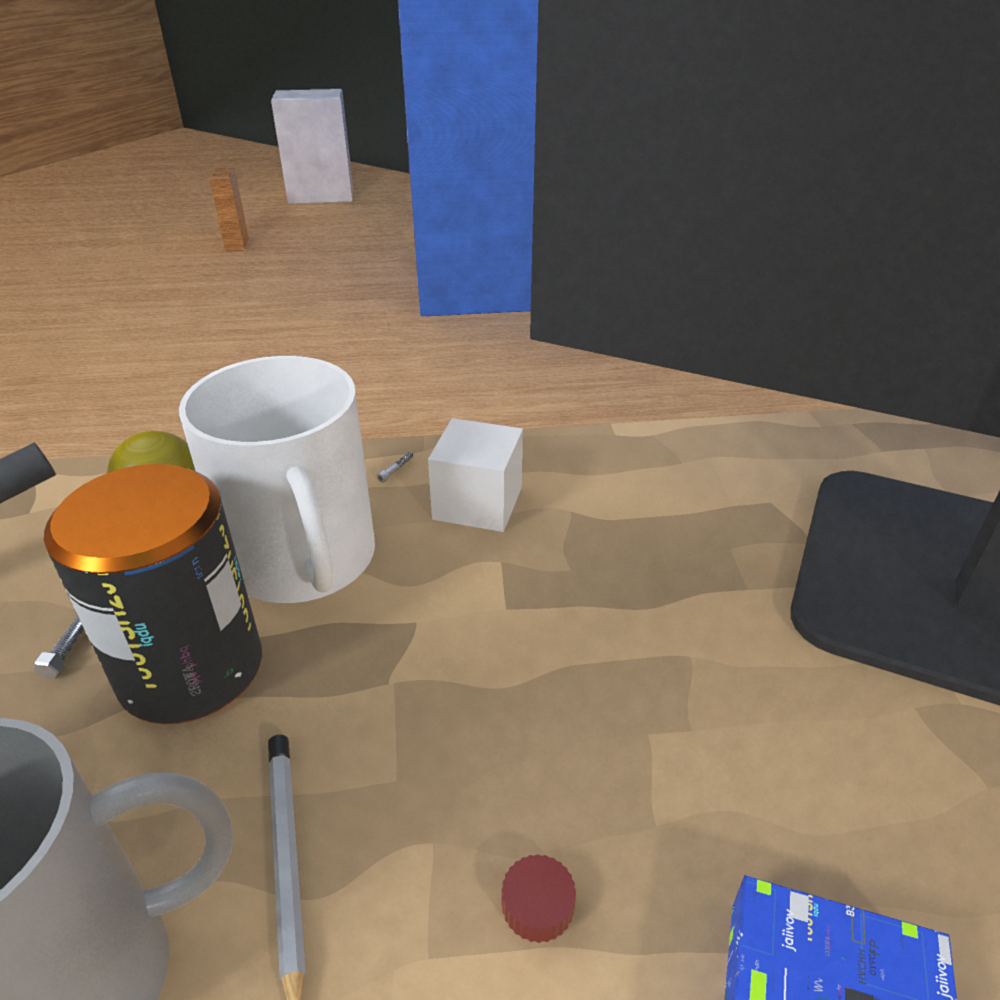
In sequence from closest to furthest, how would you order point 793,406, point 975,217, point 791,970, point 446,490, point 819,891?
point 791,970
point 819,891
point 975,217
point 446,490
point 793,406

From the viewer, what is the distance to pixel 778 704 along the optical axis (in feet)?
1.325

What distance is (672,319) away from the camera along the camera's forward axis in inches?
17.47

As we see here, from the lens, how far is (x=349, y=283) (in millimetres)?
2417

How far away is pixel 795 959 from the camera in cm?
28.4

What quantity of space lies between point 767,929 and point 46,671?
359 mm

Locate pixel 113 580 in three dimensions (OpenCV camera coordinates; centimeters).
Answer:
(-16.0, 3.3, 33.0)

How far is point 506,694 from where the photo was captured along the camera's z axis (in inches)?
16.09

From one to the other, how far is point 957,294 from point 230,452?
35.7 centimetres

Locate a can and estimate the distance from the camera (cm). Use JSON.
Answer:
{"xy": [158, 590], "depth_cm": 33.9}

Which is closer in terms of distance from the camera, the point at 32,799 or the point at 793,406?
the point at 32,799

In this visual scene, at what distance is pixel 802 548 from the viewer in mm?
496

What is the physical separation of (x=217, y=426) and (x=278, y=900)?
0.257 metres

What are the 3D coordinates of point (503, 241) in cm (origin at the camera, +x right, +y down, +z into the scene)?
(0.9, -68.8, 212.8)

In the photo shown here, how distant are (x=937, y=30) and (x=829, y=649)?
28.9 centimetres

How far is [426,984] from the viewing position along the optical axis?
30.3 centimetres

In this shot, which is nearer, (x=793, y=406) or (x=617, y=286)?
(x=617, y=286)

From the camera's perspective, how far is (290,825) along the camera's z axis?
13.58 inches
